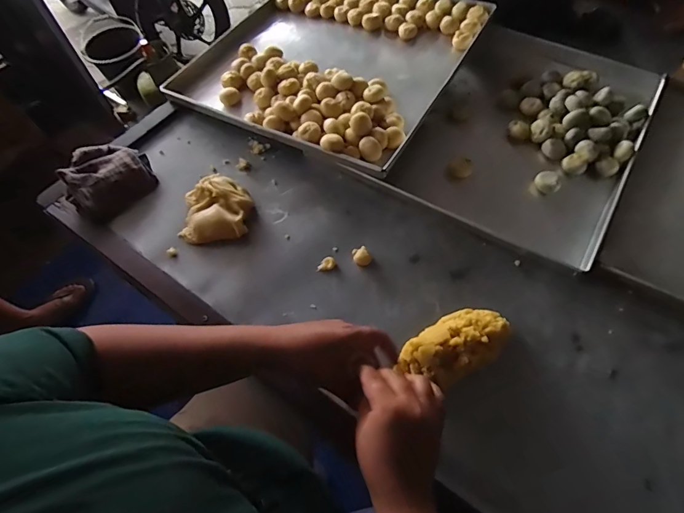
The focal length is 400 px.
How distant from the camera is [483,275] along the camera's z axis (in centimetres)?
60.3

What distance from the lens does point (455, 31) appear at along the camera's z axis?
2.703ft

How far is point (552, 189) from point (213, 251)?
1.858 feet

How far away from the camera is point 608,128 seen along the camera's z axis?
694 millimetres

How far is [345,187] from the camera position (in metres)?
0.691

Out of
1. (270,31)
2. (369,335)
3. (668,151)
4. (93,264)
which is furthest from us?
(93,264)

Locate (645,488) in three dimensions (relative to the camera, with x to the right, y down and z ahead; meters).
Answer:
(0.342, 0.261, 0.449)

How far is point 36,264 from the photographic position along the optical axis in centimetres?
144.0

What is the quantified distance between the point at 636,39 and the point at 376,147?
2.253 feet

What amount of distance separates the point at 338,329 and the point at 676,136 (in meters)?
0.725

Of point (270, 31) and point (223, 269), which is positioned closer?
point (223, 269)

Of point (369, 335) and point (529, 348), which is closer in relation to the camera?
point (369, 335)

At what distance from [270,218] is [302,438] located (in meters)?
0.345

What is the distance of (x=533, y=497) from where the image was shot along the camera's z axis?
448 mm

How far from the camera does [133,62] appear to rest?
177.1cm

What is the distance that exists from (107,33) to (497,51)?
6.589 feet

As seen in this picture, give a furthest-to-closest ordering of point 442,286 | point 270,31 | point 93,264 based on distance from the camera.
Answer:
point 93,264 > point 270,31 > point 442,286

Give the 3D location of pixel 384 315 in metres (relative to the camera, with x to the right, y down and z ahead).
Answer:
(0.062, 0.087, 0.586)

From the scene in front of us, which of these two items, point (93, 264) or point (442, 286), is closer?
point (442, 286)

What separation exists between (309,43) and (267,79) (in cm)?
17.3

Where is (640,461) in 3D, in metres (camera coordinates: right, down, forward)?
(0.349, 0.239, 0.466)

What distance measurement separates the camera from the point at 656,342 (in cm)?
54.6

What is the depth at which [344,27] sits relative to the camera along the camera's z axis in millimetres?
888
